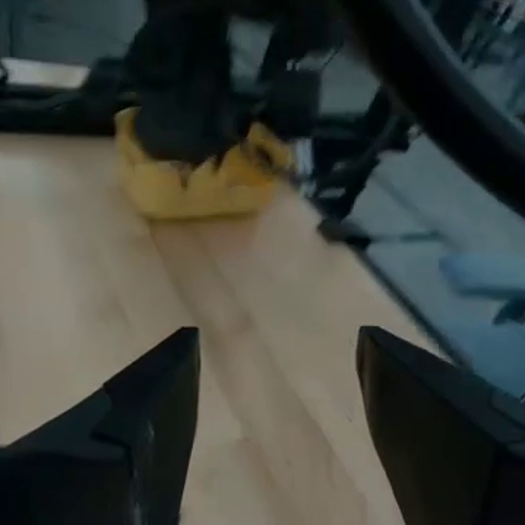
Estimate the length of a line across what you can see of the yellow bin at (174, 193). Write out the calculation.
Real size ≈ 14.3 cm
Edges: (125, 161), (276, 179)
Size in the image = √((276 - 125)² + (179 - 161)²) = 152 px
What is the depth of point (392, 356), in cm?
8.6
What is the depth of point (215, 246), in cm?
41.6
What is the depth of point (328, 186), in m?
0.70
